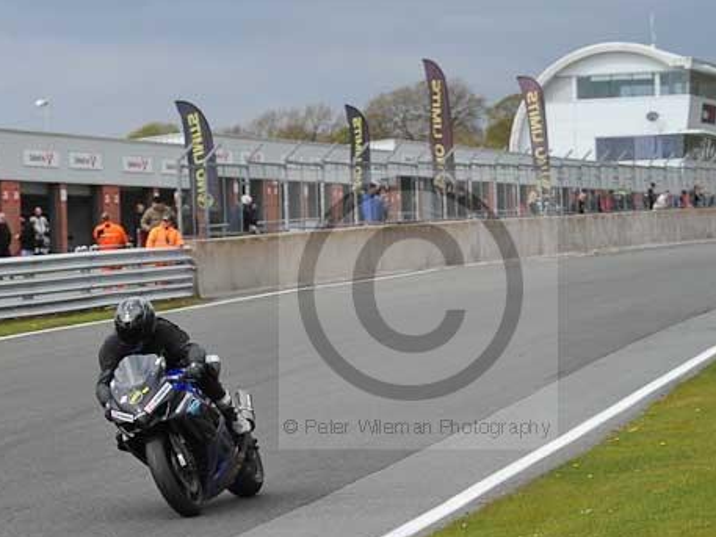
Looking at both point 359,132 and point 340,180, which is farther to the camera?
point 359,132

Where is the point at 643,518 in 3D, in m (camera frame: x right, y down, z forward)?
(1.59, 1.40, 9.39)

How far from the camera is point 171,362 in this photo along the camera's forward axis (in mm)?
11148

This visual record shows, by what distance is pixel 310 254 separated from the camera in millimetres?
33070

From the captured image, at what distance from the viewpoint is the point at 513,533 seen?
31.5 ft

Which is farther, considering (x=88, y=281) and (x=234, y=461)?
(x=88, y=281)

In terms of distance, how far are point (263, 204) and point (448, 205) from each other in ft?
29.5

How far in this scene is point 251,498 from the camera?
38.3 feet

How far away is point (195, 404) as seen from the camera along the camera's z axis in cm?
1083

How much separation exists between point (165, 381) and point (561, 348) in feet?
30.9

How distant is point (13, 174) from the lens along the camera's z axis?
5366cm

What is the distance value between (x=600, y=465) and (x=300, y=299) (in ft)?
51.2

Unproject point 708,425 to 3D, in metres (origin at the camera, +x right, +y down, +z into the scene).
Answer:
(2.78, 1.24, 13.31)

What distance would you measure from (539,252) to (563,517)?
104ft

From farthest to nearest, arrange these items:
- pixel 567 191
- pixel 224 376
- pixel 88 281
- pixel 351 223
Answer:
1. pixel 567 191
2. pixel 351 223
3. pixel 88 281
4. pixel 224 376

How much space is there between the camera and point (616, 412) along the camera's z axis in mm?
14684

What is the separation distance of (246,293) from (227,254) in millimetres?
774

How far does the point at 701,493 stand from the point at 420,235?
2717cm

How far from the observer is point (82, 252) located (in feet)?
92.2

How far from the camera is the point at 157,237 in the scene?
29.1 meters

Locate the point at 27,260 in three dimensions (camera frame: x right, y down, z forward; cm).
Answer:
(-515, -12, 2660)

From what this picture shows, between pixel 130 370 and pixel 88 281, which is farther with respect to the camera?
pixel 88 281

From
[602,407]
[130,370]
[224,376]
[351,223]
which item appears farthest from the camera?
[351,223]
